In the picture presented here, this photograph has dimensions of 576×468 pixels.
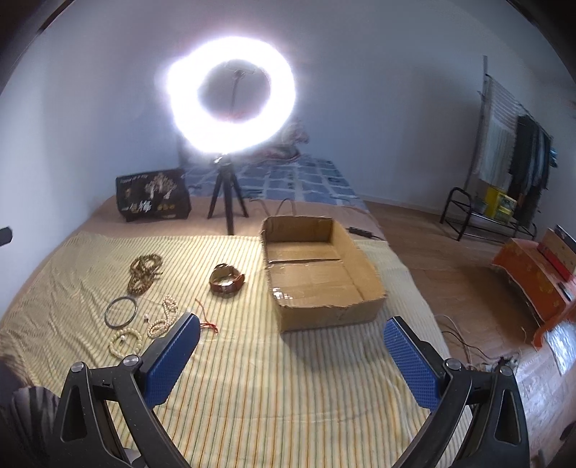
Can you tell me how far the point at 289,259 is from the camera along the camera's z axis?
18.08 inches

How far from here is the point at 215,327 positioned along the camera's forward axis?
0.306 meters

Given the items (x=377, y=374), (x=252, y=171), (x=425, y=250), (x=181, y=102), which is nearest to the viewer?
(x=377, y=374)

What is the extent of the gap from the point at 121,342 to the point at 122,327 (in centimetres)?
3.1

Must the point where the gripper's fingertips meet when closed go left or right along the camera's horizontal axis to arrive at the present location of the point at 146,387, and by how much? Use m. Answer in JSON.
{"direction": "left", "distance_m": 0.051}

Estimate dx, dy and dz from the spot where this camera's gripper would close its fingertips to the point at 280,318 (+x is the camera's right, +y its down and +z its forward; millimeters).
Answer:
(-12, 55, 159)

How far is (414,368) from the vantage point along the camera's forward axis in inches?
2.77

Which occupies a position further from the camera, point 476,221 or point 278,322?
point 476,221

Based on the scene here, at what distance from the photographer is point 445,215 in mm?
1810

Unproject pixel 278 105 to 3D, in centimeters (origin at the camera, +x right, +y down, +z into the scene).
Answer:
(-2.5, -32.6, 42.3)

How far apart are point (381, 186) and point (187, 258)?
1826 mm

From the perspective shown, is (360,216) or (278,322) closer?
(278,322)

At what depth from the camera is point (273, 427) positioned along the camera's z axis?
0.636ft

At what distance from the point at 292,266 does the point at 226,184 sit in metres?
0.261

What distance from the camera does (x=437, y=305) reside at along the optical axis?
831 mm

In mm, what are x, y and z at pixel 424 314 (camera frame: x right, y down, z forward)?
(265, 125, 364)

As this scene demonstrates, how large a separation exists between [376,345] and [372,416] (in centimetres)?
11.9

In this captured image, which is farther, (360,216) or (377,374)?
(360,216)

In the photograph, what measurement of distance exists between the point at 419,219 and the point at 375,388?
1841 mm

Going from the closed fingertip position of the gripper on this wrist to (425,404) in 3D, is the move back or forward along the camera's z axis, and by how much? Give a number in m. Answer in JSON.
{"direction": "back", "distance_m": 0.073}

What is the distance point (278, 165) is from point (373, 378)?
4.067ft

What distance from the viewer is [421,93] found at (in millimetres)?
1272

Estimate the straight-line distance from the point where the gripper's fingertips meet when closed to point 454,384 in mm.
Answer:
98

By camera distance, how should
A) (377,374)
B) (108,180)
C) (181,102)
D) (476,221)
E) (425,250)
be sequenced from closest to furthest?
(377,374)
(181,102)
(108,180)
(425,250)
(476,221)

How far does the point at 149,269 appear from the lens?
0.378 m

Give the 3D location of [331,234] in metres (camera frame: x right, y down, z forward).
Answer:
(0.100, -0.036, 0.523)

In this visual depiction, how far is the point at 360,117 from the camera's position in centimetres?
149.0
